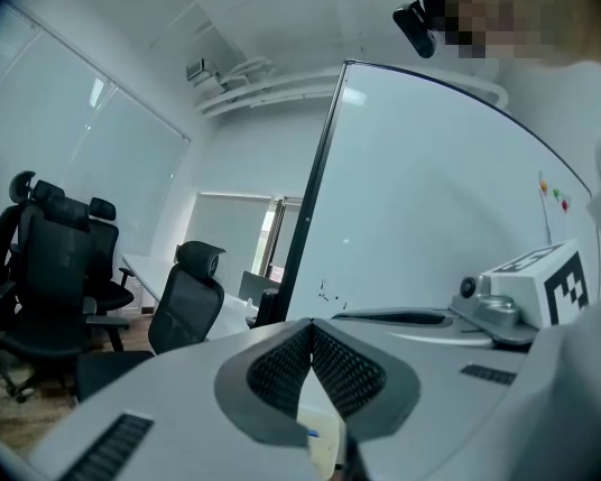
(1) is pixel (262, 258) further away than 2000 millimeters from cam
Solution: nope
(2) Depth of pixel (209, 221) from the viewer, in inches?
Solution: The range from the camera to pixel (209, 221) is 74.1 inches.
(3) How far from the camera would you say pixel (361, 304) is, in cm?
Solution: Looking through the camera, pixel (361, 304) is about 21.2 centimeters away.
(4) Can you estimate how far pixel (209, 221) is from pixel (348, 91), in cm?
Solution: The distance separating pixel (348, 91) and pixel (209, 221) is roughly 200.3 centimeters.
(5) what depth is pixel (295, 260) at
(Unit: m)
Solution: The camera sees pixel (295, 260) at a depth of 0.235 meters.
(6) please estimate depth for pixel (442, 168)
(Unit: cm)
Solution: The camera sees pixel (442, 168) at a depth of 21.9 centimeters.
